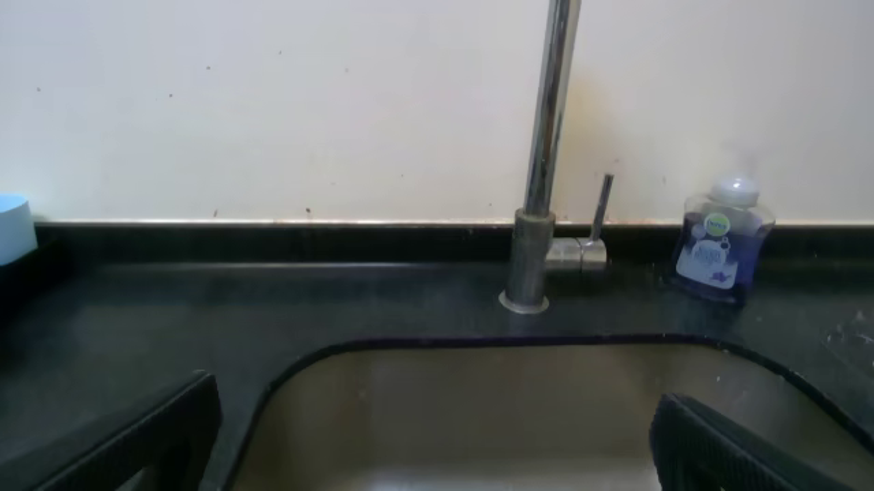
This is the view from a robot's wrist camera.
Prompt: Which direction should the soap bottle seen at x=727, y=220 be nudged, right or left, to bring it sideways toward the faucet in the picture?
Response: Left

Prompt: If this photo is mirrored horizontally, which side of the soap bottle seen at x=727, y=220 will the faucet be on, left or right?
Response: Right

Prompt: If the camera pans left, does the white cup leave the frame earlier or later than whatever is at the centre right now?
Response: Later

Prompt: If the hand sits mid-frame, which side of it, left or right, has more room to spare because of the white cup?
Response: Right

